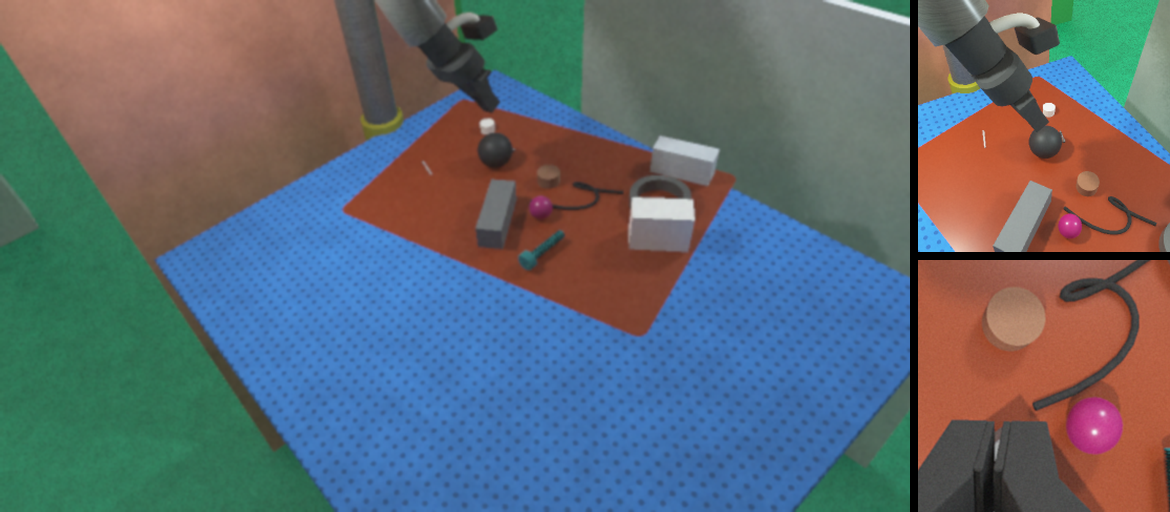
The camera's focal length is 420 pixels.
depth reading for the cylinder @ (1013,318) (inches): 11.3
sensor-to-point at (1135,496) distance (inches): 12.8
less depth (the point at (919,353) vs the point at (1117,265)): point at (919,353)
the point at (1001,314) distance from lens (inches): 11.2
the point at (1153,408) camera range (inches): 13.3
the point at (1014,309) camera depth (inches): 11.3
